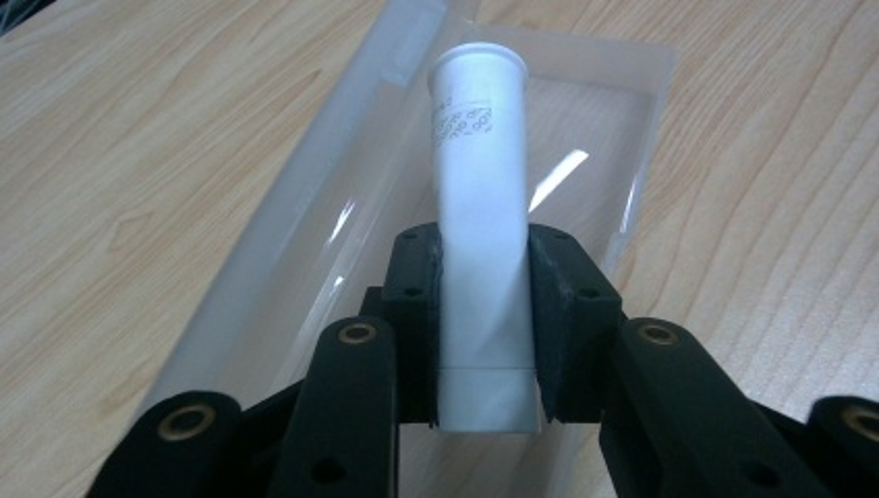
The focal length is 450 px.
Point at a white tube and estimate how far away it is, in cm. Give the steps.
Location: (477, 196)
Edges: (481, 42), (488, 430)
Span in pixels = √((488 − 481)² + (430 − 42)²) = 388 px
Actual span ≈ 8.7 cm
Depth = focal length × actual span ÷ span in pixels = 450 × 8.7 ÷ 388 = 10.1 cm
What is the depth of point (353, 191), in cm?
16.7
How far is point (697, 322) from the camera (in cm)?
12.7
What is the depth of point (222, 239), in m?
0.167
